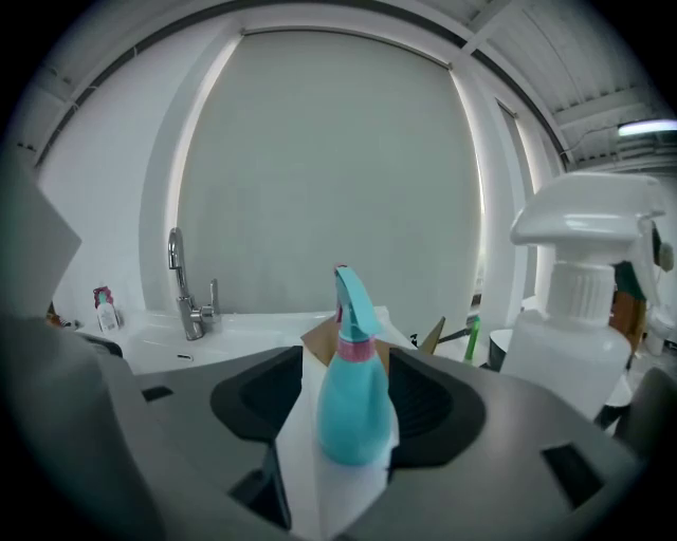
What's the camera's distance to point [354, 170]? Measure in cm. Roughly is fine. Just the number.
58
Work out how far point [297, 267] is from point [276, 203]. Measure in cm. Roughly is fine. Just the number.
25
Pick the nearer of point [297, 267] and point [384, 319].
point [384, 319]
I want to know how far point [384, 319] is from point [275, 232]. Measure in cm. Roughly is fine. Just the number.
47
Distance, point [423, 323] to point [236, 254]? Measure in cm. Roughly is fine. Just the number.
91
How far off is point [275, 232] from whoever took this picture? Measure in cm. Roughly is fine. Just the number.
55
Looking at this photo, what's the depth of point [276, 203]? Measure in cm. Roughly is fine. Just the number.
54
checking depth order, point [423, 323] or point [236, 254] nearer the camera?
point [236, 254]
